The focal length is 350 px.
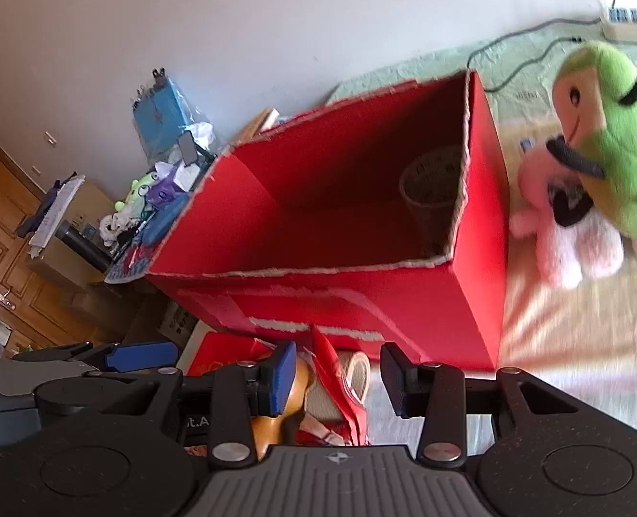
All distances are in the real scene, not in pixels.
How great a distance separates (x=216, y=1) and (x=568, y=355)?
885mm

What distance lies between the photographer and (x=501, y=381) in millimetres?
77

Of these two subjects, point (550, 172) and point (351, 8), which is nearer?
point (550, 172)

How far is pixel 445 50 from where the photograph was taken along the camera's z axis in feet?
1.887

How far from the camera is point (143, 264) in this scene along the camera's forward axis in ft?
2.478

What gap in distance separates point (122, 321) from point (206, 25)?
107.2 cm

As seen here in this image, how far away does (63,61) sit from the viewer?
90.2 centimetres

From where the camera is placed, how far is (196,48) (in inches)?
30.03

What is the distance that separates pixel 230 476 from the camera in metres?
0.050

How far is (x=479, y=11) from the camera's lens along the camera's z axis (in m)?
0.490

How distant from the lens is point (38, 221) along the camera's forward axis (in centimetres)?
112.0

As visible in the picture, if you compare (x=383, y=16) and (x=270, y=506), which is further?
(x=383, y=16)

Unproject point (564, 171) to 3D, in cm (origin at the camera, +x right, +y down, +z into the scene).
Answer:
(17.4, -6.3, 20.7)

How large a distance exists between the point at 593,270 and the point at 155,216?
1.011 meters

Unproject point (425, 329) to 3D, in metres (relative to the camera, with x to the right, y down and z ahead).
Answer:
(0.062, 0.041, 0.199)

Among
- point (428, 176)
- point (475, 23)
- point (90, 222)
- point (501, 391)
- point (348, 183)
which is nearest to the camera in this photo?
point (501, 391)

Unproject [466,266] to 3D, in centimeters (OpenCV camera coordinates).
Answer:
(7.0, 0.4, 16.0)

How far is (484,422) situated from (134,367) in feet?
0.770

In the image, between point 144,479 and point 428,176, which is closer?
point 144,479

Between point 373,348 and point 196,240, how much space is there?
0.734 feet

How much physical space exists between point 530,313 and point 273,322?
196 millimetres

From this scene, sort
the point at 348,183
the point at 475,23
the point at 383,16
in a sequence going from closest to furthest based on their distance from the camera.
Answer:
the point at 348,183, the point at 475,23, the point at 383,16

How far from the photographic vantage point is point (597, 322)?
192mm
